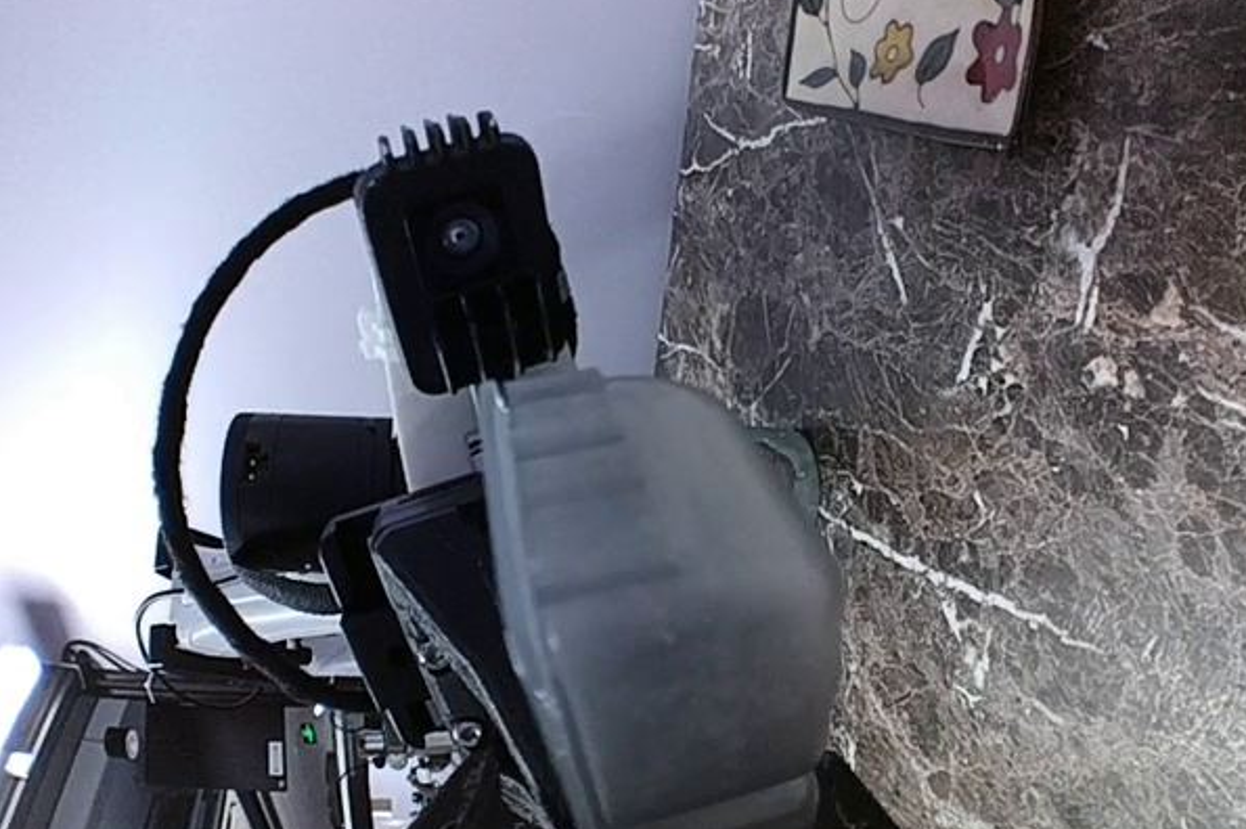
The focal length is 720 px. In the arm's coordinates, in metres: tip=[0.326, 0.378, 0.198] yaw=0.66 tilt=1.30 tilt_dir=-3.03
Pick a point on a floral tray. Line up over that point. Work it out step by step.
Floral tray: at (911, 34)
Going straight down, the gripper lands at: (650, 785)
Gap right in the image ~ -0.132 m, after correcting for the viewing angle (in raw pixels, the point is right of the landing spot)
Gap up in the image ~ 0.249 m
Image right, in the arm's axes = (cos(yaw), sin(yaw)) = (cos(0.66), sin(0.66)) = (0.790, 0.613)
Image up, in the arm's axes = (-sin(yaw), cos(yaw)) = (-0.613, 0.790)
Move = gap right * image right + gap up * image up = -0.132 * (0.790, 0.613) + 0.249 * (-0.613, 0.790) = (-0.257, 0.116) m
Target = tip + move = (0.326, 0.378) + (-0.257, 0.116) = (0.069, 0.494) m
Length of the move = sqrt((-0.257)**2 + 0.116**2) = 0.282 m
Lined up already (within 0.02 m)? 0.282 >= 0.02, so no
